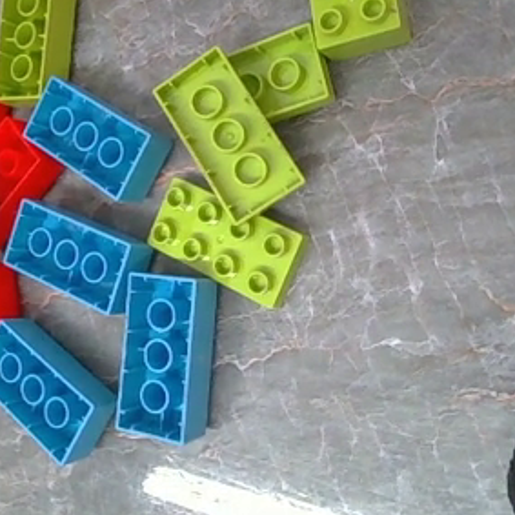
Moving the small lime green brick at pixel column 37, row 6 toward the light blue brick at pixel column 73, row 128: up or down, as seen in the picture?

Down.

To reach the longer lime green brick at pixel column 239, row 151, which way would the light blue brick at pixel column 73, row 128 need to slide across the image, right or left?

Right.

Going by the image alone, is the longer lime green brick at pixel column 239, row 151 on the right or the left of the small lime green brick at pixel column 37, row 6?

Right.

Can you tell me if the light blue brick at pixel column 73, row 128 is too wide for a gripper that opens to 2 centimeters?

Yes.

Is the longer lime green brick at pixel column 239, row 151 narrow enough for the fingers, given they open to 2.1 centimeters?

No.

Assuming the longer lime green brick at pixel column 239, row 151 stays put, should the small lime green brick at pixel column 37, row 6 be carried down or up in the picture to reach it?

Down.

